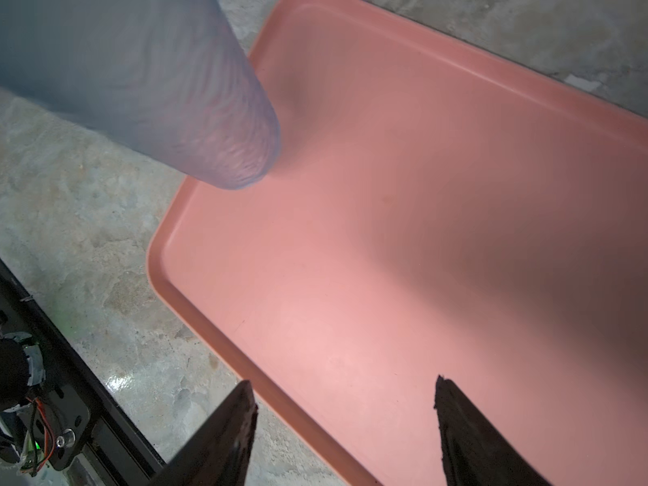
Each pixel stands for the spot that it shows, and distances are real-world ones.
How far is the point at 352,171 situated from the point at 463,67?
10.1 cm

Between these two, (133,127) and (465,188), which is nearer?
(133,127)

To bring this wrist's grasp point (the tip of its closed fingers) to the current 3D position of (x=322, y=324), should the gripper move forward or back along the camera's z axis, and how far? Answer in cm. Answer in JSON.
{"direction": "forward", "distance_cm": 11.0}

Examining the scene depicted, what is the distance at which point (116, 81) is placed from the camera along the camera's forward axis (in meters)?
0.10

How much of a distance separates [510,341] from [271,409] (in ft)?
0.56

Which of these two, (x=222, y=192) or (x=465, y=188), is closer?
(x=465, y=188)

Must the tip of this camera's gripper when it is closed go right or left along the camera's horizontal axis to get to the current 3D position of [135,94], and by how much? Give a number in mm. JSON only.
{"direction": "left", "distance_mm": 76}

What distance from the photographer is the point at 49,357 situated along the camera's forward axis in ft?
0.93

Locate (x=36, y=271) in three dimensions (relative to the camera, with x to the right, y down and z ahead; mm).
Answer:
(-303, 28, 304)

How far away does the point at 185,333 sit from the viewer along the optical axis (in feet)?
0.81

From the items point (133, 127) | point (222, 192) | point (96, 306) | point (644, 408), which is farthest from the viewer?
point (96, 306)

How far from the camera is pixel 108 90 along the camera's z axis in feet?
0.33

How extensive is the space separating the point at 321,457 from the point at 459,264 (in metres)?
0.15

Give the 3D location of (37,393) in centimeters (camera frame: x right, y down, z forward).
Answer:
(-27.6, 13.6, 28.0)

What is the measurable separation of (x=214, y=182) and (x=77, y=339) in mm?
227

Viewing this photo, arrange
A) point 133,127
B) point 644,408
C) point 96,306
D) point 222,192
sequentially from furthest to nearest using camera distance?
point 96,306, point 222,192, point 644,408, point 133,127

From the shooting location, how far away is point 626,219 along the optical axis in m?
0.15

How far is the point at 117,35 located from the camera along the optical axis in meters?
0.09

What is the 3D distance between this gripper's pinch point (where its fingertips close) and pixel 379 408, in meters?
0.12

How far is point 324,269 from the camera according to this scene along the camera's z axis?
207 millimetres

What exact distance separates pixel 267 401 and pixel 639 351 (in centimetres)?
23.6

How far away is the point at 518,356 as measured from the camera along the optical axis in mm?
166

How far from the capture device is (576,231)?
16.0 centimetres

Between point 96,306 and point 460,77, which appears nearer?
point 460,77

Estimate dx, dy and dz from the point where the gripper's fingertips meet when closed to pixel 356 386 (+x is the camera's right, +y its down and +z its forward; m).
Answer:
(0.018, 0.045, 0.099)

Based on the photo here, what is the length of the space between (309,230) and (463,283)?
0.12 m

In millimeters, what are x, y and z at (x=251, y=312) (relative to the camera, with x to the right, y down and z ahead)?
(-58, 52, 224)
